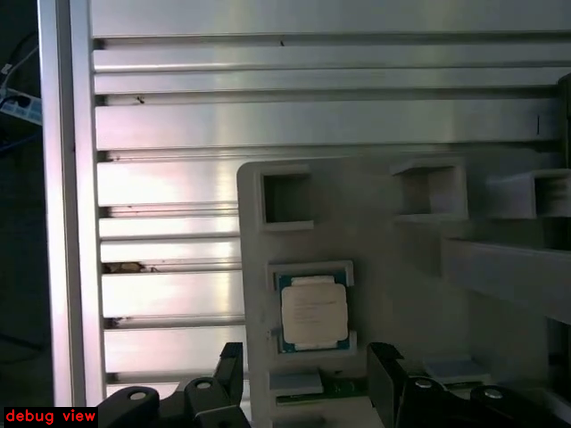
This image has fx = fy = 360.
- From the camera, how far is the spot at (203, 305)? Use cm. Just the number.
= 25.2
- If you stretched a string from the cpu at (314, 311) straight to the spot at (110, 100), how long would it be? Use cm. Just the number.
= 20.6
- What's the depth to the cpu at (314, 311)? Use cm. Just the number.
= 23.3
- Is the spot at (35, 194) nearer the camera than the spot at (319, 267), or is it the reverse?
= spot at (319, 267)
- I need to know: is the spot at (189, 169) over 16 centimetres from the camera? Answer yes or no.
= Yes
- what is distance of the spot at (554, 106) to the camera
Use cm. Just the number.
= 25.6
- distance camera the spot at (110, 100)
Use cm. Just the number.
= 25.1
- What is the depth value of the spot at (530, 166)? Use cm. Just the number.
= 25.2
